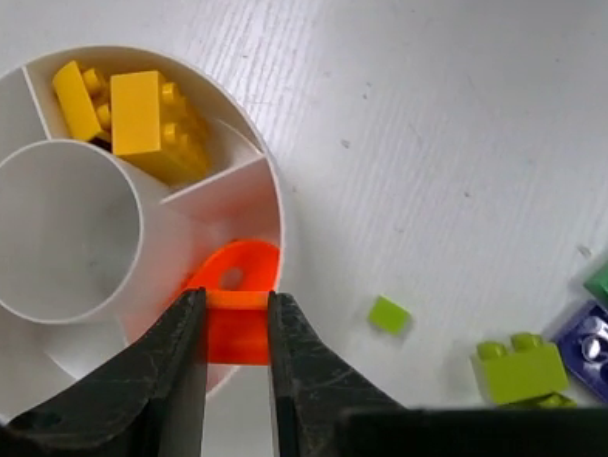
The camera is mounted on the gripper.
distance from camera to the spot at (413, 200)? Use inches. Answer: 12.0 inches
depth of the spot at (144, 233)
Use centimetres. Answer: 19.5 centimetres
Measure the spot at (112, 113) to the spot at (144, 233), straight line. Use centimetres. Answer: 6.0 centimetres
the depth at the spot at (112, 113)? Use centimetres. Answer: 22.8 centimetres
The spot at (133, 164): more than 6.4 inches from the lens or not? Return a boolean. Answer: true
